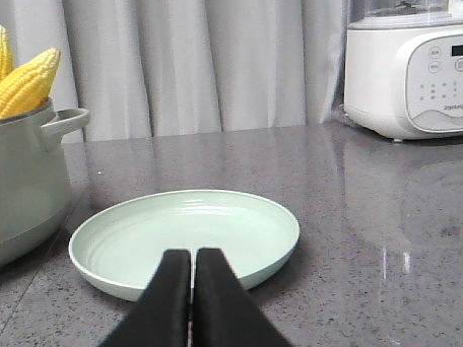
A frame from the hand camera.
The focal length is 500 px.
Give the straight-line distance between the green plate @ (186, 232) and the tool tip. Measure in centimetres. Roughly is fine. -> 36
